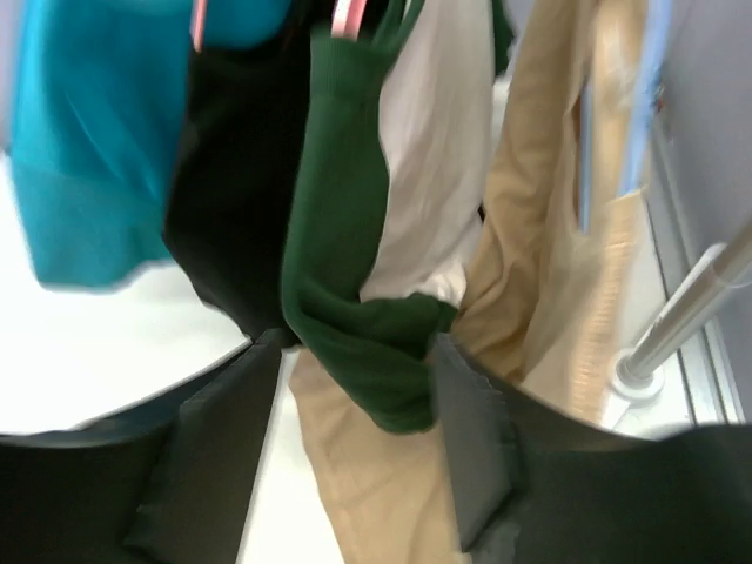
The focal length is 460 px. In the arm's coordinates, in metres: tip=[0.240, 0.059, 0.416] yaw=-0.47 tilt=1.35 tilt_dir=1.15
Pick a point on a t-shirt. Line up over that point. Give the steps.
T-shirt: pixel (348, 311)
Spot straight below the gripper: (446, 464)
Gap right in the picture ≈ -0.036 m
Gap up in the picture ≈ 0.061 m
Picture right, in the arm's axes = (cos(yaw), sin(yaw)) = (cos(-0.47), sin(-0.47)) = (0.892, -0.453)
Picture up, in the arm's axes = (-sin(yaw), cos(yaw)) = (0.453, 0.892)
Move = gap right × picture right + gap up × picture up = -0.036 × (0.892, -0.453) + 0.061 × (0.453, 0.892) = (-0.004, 0.071) m
Goal = tip + move = (0.240, 0.059) + (-0.004, 0.071) = (0.236, 0.130) m
Distance to move = √((-0.004)² + 0.071²) = 0.071 m
Lined up to begin with (within 0.02 m)? 0.071 ≥ 0.02, so no
